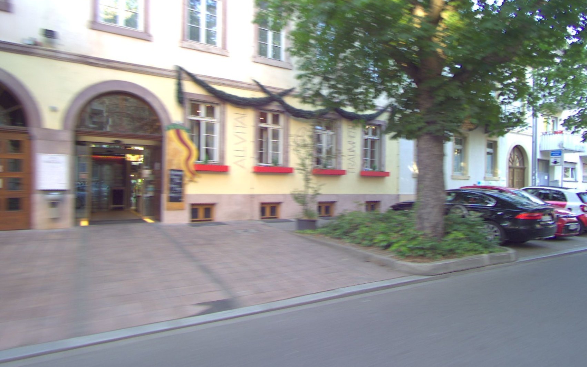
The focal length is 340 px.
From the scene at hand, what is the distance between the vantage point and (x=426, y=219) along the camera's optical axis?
683 cm

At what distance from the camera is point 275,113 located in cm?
1254

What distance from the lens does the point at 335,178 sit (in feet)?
43.7

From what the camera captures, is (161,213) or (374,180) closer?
(161,213)

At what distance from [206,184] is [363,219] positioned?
522 cm

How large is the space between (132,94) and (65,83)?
5.35 feet

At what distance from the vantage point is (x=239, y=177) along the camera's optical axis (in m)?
11.2

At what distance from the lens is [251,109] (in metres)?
11.3

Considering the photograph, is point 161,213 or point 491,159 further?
point 491,159

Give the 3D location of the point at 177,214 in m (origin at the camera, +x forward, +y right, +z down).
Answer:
(10.10, -3.48, 0.89)

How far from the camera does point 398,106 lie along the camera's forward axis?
749 cm

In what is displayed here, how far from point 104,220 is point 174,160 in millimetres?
2713

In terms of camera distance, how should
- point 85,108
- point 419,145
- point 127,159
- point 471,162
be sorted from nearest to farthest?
point 419,145, point 85,108, point 127,159, point 471,162

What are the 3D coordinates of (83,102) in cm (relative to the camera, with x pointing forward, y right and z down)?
(895, -565, -208)

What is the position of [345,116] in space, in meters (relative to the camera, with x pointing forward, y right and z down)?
(13.50, 2.05, -2.52)

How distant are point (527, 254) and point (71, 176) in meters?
12.3

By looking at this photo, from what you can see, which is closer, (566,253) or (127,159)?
(566,253)

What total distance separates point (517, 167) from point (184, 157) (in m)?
20.1

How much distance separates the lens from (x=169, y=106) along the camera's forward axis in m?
9.95

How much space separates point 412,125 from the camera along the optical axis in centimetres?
683

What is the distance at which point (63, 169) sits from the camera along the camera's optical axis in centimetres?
855

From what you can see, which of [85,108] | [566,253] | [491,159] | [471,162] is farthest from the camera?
[491,159]

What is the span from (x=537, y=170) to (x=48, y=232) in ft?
86.0
